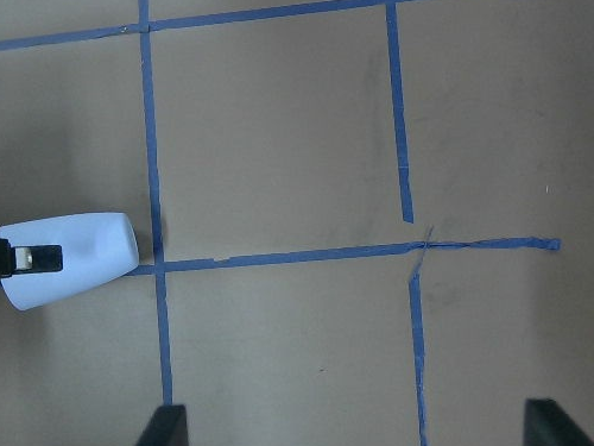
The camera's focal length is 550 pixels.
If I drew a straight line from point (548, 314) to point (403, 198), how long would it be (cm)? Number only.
17.2
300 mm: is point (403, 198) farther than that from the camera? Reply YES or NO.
YES
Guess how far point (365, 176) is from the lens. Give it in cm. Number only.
52.6
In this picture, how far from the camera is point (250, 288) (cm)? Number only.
53.8
